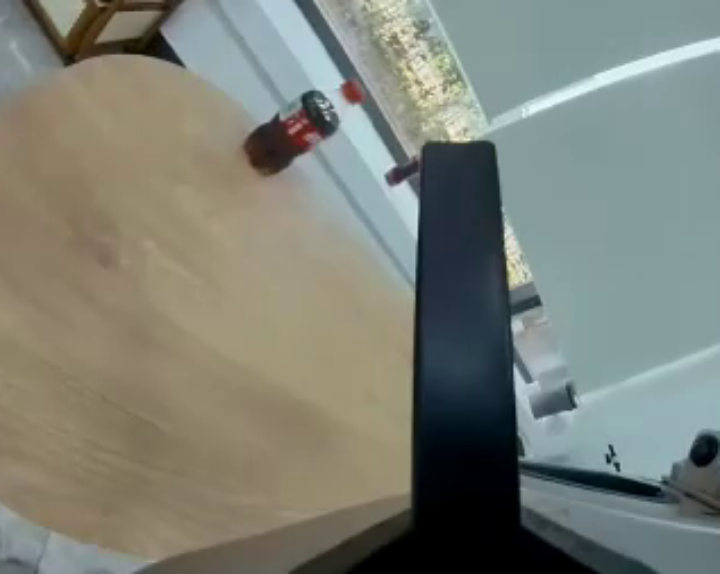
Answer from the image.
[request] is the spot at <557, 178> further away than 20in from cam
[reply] Yes.
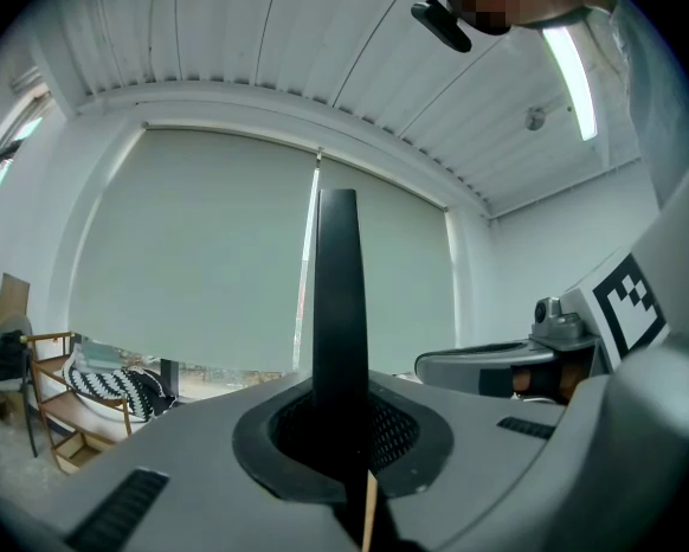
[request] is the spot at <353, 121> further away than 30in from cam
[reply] Yes.
